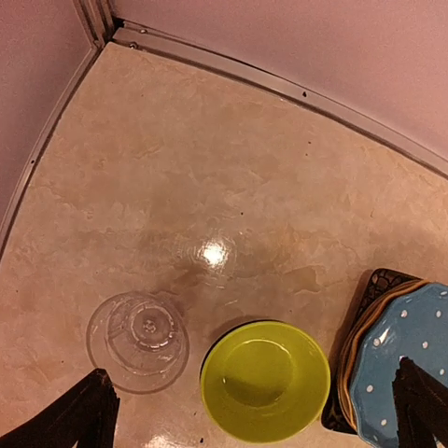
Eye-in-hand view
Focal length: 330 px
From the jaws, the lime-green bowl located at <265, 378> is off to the right as seen in the photo.
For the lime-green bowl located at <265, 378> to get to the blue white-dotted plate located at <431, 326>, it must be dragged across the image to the right.
